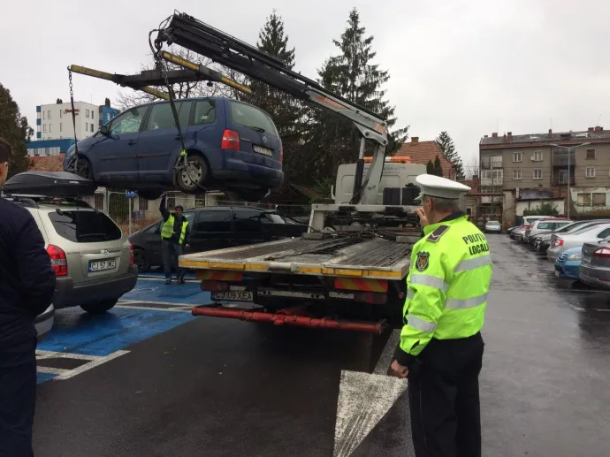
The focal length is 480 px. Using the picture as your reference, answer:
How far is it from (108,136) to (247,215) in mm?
4419

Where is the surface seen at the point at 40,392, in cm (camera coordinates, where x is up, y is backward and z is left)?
(-151, -438, 242)

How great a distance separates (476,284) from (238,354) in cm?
364

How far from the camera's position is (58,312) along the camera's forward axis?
777cm

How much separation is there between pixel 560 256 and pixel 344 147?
1907cm

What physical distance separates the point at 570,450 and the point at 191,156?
17.9 ft

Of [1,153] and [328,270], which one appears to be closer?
[1,153]

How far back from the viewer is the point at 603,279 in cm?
870

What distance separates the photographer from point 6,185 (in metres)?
6.81

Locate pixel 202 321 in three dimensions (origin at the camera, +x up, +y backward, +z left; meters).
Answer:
(-1.39, -7.15, 1.53)

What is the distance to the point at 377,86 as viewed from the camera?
1314 inches

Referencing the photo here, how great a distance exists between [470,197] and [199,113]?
52.2m

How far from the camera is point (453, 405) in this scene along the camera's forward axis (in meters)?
2.56

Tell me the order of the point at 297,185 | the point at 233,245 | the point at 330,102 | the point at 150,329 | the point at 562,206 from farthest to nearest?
the point at 562,206
the point at 297,185
the point at 233,245
the point at 330,102
the point at 150,329

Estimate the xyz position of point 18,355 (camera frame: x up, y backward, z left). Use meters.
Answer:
(-0.63, -2.36, 1.41)

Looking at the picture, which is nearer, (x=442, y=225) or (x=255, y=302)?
(x=442, y=225)

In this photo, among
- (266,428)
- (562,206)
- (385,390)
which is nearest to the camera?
(266,428)

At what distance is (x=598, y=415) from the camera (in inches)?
160

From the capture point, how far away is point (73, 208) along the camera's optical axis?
6.41m

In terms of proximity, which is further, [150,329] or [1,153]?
[150,329]

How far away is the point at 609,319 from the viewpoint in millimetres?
7852

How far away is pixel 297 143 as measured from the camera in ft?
102

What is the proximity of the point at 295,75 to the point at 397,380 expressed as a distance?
5.45m
